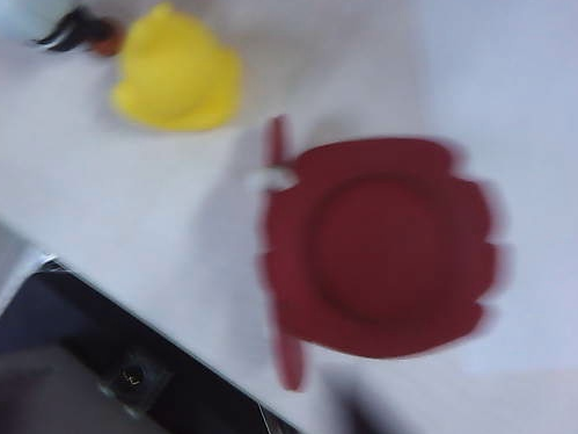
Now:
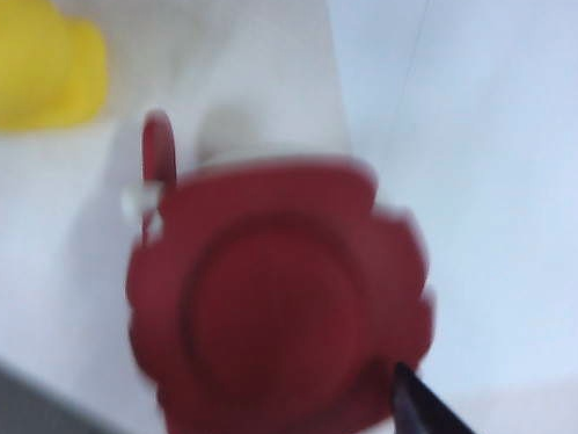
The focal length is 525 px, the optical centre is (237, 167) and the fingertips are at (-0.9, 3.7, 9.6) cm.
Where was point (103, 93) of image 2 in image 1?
[234, 105]
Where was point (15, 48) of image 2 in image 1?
[188, 60]
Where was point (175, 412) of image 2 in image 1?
[291, 321]
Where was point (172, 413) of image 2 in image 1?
[286, 324]
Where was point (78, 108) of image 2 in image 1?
[214, 114]
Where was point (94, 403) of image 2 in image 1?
[207, 350]
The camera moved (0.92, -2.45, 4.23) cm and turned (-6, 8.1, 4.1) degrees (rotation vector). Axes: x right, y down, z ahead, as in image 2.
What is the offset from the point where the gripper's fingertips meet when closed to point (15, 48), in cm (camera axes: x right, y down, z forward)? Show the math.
Same point in image 1: (188, 60)
Lens distortion: small
Without the rotation = (188, 60) rotated by (6, -8.1, -4.1) degrees = (99, 5)
Disparity in x = 99 − 15 = 84 px
Pixels from centre = 99 − 237 = -138 px
Depth = (focal length × move right − pixels from centre × move ahead) / disparity = (525 × 0.92 − (-138) × 4.23) / 84 = (483 − (-583.74)) / 84 = 1066.74 / 84 = 12.7 cm
Right of the camera = (x − centre x) × depth / focal length = (15 − 237) × 12.7 / 525 = -5.4 cm
Down from the camera = (y − centre y) × depth / focal length = (48 − 167) × 12.7 / 525 = -2.9 cm
Offset = (right, down, depth) − fingertips = (-5.4, -2.9, 12.7) − (-0.9, 3.7, 9.6) = (-4.5, -6.6, 3.1) cm
Between the fingers? no
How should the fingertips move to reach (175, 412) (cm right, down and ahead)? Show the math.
Same point in image 1: (291, 321)
Lens distortion: small
Without the rotation = (291, 321) rotated by (6, -8.1, -4.1) degrees = (225, 261)
Disparity in y = 261 − 412 = -151 px
Pixels from centre = 261 − 167 = 94 px
Depth = (focal length × move down − pixels from centre × move ahead) / disparity = (525 × (-2.45) − 94 × 4.23) / (-151) = (-1286.25 − 397.62) / (-151) = -1683.87 / (-151) = 11.2 cm
Right of the camera = (x − centre x) × depth / focal length = (175 − 237) × 11.2 / 525 = -1.3 cm
Down from the camera = (y − centre y) × depth / focal length = (412 − 167) × 11.2 / 525 = 5.2 cm
Offset = (right, down, depth) − fingertips = (-1.3, 5.2, 11.2) − (-0.9, 3.7, 9.6) = (-0.4, 1.5, 1.6) cm
Between the fingers? no
